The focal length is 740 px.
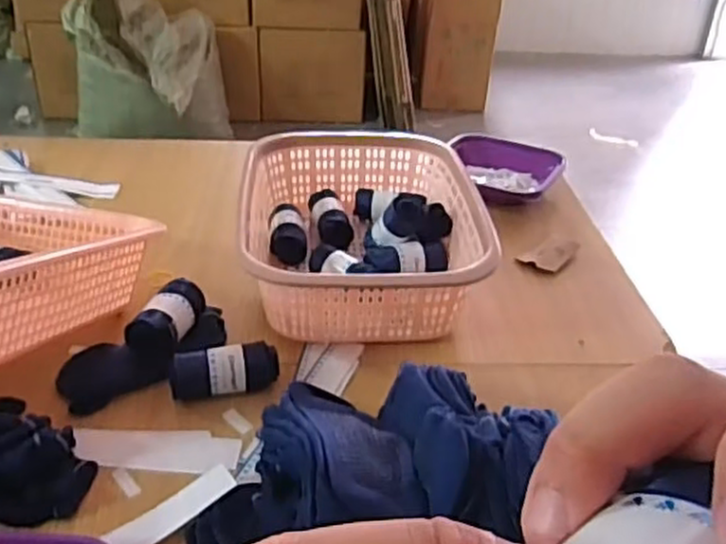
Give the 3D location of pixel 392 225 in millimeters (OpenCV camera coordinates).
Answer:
(35, -55, 873)

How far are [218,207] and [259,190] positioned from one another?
185mm

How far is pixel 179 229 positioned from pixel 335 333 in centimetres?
35.0

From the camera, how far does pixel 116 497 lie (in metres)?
0.614

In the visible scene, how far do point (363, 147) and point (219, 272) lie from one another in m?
0.274

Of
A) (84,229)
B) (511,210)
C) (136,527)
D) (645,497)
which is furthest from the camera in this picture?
(511,210)

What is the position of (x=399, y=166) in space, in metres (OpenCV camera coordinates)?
(0.051, -0.146, 1.027)

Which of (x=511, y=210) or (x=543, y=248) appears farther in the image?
(x=511, y=210)

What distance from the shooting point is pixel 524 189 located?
3.633 feet

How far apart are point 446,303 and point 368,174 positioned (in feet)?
1.067

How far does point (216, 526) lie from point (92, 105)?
249.9cm

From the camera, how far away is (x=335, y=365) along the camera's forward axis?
760 mm

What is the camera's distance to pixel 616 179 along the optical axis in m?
2.815

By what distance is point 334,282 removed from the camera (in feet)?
2.424

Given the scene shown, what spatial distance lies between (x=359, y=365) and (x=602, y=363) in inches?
10.02

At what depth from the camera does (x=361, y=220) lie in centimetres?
100.4

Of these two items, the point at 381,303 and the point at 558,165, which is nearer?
the point at 381,303

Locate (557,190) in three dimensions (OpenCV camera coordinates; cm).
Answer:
(30.2, -12.6, 115.2)

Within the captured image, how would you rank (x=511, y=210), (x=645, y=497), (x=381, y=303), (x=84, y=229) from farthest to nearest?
(x=511, y=210) → (x=84, y=229) → (x=381, y=303) → (x=645, y=497)

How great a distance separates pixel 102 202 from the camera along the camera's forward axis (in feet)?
3.471

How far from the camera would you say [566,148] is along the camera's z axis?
285.2 cm

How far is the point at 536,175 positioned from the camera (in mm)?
1116

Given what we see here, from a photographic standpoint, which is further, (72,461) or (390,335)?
(390,335)
